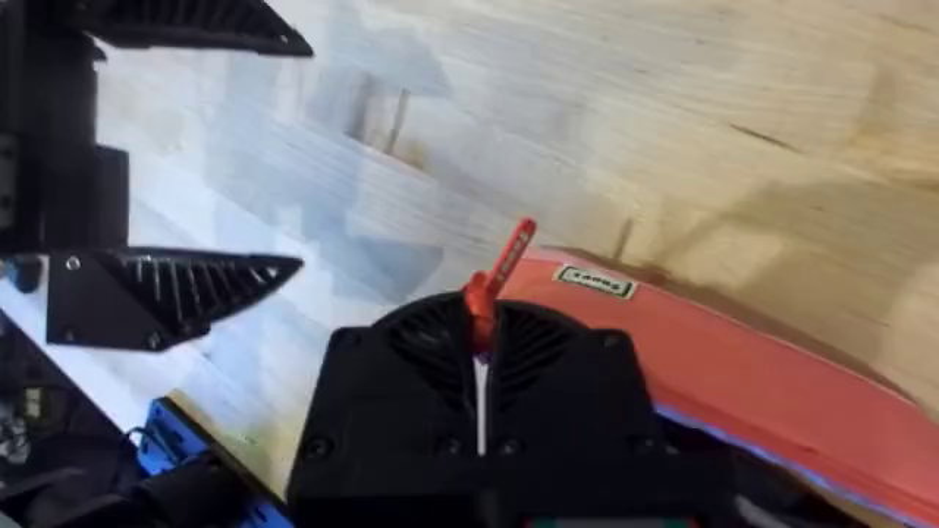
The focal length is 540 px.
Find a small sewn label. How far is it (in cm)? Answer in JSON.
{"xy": [572, 273], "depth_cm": 25.5}
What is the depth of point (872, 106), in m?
0.249
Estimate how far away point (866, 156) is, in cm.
25.0
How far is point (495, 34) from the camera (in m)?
0.333
